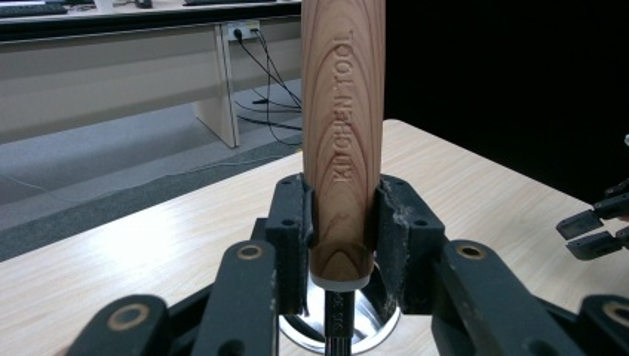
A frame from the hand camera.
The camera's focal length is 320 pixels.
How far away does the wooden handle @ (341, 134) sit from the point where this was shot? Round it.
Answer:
9 cm
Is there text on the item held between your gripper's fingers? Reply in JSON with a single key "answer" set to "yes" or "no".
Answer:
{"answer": "yes"}
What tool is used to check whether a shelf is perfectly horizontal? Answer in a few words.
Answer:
A spirit level
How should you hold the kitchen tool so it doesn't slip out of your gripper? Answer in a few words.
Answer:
Firmly, by its handle
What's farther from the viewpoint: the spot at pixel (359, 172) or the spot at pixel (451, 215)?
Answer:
the spot at pixel (451, 215)
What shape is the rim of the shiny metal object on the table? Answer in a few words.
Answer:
Round
